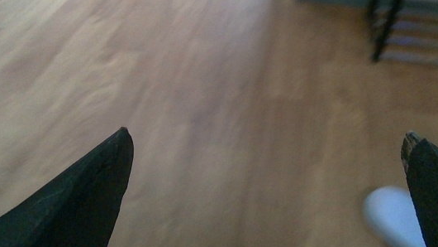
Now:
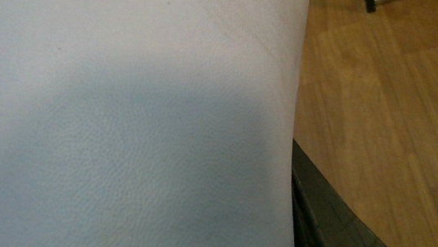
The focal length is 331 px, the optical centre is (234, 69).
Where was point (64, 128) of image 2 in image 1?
out of view
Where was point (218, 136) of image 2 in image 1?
out of view
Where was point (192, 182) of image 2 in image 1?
out of view
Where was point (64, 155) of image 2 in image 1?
out of view
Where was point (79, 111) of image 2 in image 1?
out of view
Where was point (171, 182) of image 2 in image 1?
out of view
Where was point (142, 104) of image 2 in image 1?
out of view
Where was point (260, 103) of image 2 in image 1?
out of view
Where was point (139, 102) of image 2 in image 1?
out of view
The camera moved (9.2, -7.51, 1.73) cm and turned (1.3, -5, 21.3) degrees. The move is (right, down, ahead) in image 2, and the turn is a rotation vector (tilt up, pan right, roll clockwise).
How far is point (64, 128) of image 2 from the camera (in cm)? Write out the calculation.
Match in image 1: out of view, so can't triangulate
Depth by eye ~ 5.9 cm
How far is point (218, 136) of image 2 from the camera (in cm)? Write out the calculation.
Match in image 1: out of view, so can't triangulate
Depth by eye ~ 6.2 cm
